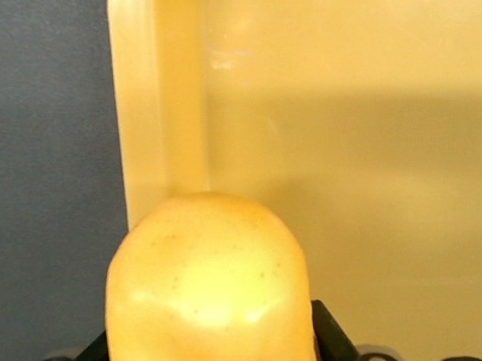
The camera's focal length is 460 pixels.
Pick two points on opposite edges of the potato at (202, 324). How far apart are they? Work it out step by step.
Real size ≈ 4.8 cm
Endpoints: (107, 335), (311, 312)
Size in pixels = √((311 - 107)² + (335 - 312)²) = 205 px
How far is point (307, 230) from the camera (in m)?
0.181
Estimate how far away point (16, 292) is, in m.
0.187
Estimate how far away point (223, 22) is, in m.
0.159
